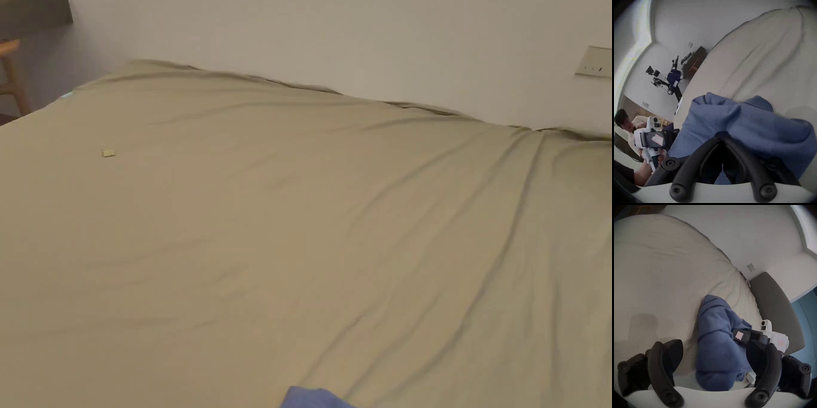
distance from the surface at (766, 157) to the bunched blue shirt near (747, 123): 5.2 centimetres
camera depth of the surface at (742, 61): 19.2 centimetres
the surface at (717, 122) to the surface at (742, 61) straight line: 18.6 centimetres
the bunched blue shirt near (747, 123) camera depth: 9.4 centimetres
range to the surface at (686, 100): 57.1 centimetres
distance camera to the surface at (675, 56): 198.7 centimetres
